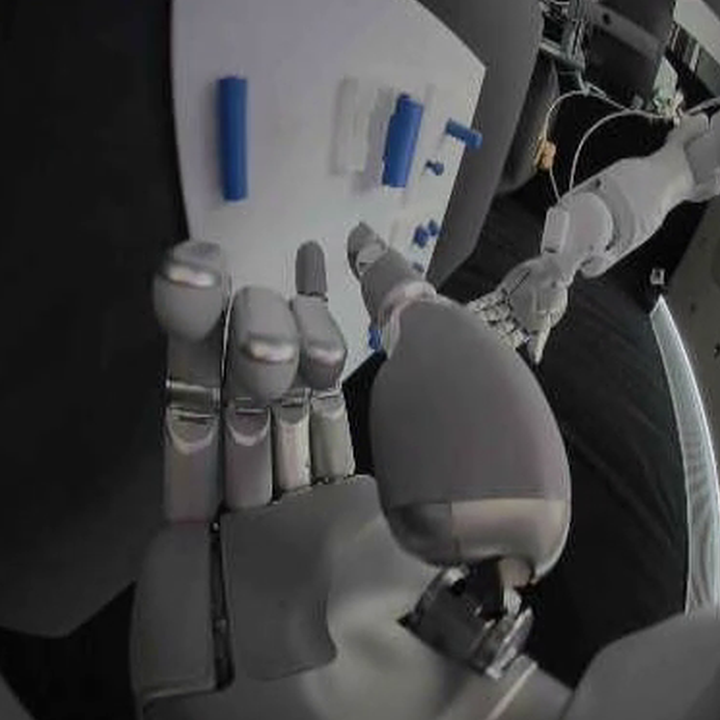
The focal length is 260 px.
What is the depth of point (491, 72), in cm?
29.1
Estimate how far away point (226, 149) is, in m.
0.106
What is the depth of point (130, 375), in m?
0.132
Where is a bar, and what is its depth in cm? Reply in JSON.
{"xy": [232, 139], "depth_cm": 10.4}
